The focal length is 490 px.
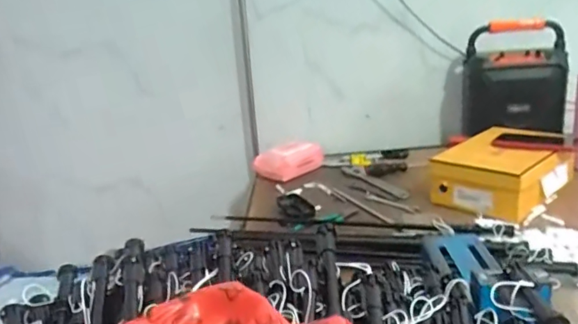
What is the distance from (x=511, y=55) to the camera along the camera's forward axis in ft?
4.326

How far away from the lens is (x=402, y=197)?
1.151m

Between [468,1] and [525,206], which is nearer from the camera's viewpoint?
[525,206]

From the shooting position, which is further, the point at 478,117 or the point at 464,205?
the point at 478,117

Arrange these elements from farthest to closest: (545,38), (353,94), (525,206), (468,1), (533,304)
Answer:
1. (353,94)
2. (468,1)
3. (545,38)
4. (525,206)
5. (533,304)

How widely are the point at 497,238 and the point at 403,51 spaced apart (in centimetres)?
87.7

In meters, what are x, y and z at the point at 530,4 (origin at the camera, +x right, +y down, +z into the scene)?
(0.720, -0.469, 1.462)

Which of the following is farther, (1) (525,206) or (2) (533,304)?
(1) (525,206)

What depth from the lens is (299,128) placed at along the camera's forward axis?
168.3 centimetres

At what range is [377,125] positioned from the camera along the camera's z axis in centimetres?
170.3

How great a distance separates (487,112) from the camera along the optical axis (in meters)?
1.296

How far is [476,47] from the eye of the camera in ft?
4.324

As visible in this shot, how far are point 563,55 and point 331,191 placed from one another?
0.709 metres

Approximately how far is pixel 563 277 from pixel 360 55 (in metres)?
1.006

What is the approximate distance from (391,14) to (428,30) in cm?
12.6

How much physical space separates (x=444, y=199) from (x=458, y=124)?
56.1 centimetres

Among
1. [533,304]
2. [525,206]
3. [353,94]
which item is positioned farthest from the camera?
[353,94]

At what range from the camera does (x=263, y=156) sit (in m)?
1.350

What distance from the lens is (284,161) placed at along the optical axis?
1326mm

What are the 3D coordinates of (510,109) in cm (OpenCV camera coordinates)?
(58.3, -13.8, 129.1)

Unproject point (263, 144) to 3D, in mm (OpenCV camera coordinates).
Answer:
(-89, -62, 1727)

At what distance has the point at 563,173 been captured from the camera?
3.485 feet

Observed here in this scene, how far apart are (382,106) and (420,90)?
0.135 meters
